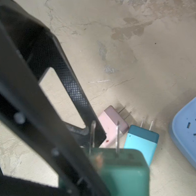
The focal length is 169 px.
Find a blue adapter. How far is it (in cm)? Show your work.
Pixel: (141, 142)
Opposite edges: (126, 135), (156, 145)
Apparent span = √((156 − 126)² + (145 − 135)²) = 32 px
True span ≈ 4.0 cm
Distance from the camera = focal length × true span ÷ apparent span = 169 × 4.0 ÷ 32 = 21.1 cm
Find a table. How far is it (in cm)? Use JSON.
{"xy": [177, 33], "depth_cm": 28.0}
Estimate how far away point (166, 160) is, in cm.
23.7
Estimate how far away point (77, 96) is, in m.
0.113
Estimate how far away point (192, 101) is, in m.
0.219
